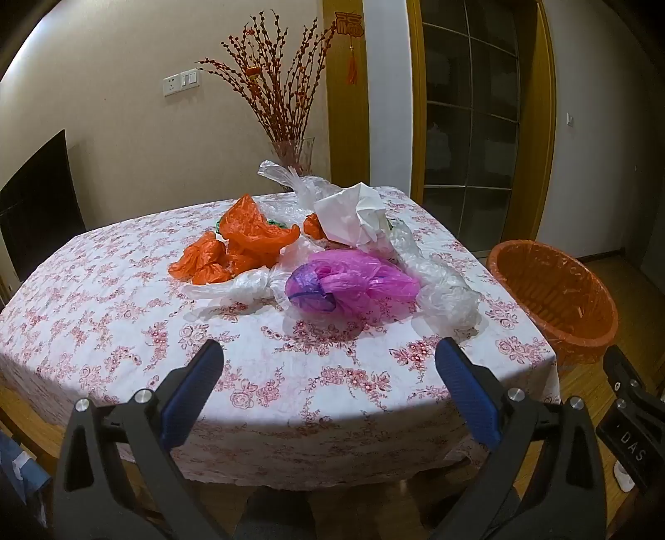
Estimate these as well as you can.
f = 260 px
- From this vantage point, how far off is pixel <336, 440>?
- About 7 inches.
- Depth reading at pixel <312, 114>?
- Somewhere near 34 inches.
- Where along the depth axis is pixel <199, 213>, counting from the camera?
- Close to 22 inches.
